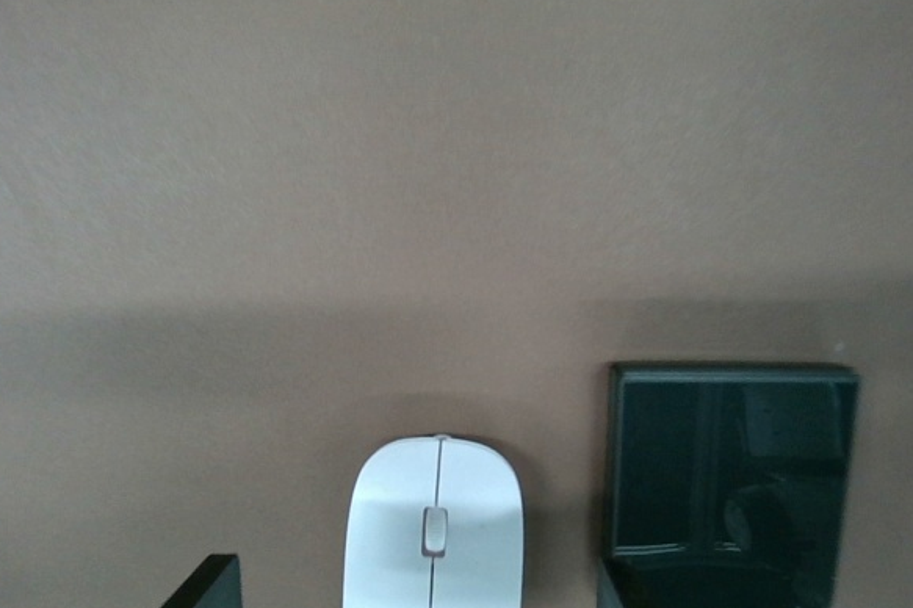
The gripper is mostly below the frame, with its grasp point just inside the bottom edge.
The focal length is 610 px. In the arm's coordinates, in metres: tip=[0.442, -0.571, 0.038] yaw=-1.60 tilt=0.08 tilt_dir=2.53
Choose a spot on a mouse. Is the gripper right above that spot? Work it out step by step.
Mouse: pixel (433, 536)
Where the gripper would land: (427, 550)
Gap right in the image ≈ 0.002 m
Gap up in the image ≈ 0.004 m
Image right, in the arm's axes = (cos(yaw), sin(yaw)) = (cos(-1.60), sin(-1.60)) = (-0.029, -1.000)
Image up, in the arm's axes = (-sin(yaw), cos(yaw)) = (1.000, -0.029)
Move = gap right × image right + gap up × image up = 0.002 × (-0.029, -1.000) + 0.004 × (1.000, -0.029) = (0.004, -0.002) m
New position = tip + move = (0.442, -0.571) + (0.004, -0.002) = (0.446, -0.573) m
Length of the move = √(0.004² + (-0.002)²) = 0.004 m
Lined up (within 0.02 m)? 0.004 < 0.02, so yes
